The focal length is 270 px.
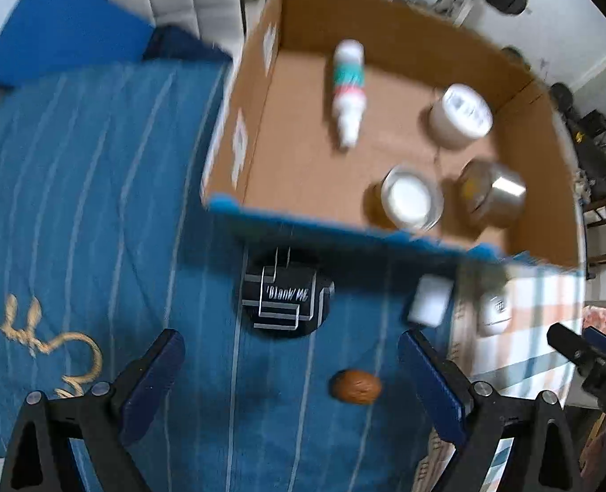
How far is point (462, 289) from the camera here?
246 mm

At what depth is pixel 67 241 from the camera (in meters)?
0.205

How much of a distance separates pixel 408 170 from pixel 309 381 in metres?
0.207

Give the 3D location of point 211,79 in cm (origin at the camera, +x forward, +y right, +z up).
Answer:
(25.5, -10.1, 19.0)

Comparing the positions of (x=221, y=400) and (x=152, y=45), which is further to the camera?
(x=152, y=45)

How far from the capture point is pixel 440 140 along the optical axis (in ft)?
0.877

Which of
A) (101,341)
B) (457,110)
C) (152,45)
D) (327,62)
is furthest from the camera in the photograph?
(152,45)

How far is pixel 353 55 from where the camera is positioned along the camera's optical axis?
0.233 metres

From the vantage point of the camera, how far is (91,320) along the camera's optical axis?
19.9 centimetres

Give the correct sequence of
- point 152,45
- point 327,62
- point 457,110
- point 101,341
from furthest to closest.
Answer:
point 152,45
point 327,62
point 457,110
point 101,341

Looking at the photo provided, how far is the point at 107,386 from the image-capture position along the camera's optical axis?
0.060 m

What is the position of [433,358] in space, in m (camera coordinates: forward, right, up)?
(0.082, 0.046, -0.039)

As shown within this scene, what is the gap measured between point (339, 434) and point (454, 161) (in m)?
0.309

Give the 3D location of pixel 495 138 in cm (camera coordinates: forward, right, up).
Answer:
(27.9, 26.2, 14.5)

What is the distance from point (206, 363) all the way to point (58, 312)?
177 millimetres

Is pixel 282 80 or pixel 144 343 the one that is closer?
pixel 144 343

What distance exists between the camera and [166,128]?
237 mm

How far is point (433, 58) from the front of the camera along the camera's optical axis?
9.26 inches

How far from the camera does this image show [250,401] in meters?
0.209

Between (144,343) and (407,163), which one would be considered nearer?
(144,343)

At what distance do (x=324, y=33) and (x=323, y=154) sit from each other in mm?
148

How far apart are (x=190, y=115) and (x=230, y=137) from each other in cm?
13.1

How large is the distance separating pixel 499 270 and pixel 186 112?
0.386m
